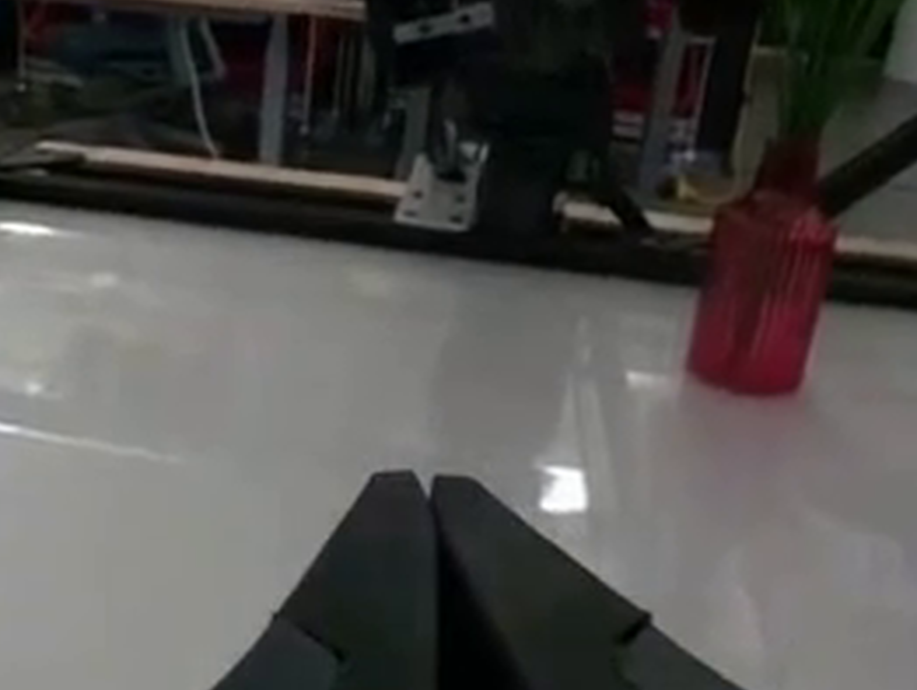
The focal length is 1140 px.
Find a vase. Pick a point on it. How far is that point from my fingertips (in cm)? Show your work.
Where the fingertips would meet: pixel (442, 538), depth ≈ 11.0 cm
Vase: pixel (761, 299), depth ≈ 57.7 cm
Forward = object depth − fingertip depth = 57.7 − 11.0 = 46.7 cm
Right of the fingertips ≈ 20.6 cm
Down from the fingertips ≈ -4.0 cm
Distance = √(forward² + right² + down²) = √(46.7² + 20.6² + (-4.0)²) = 51.2 cm
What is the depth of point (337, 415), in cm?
53.1
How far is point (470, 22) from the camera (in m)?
0.565
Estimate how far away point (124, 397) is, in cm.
52.9
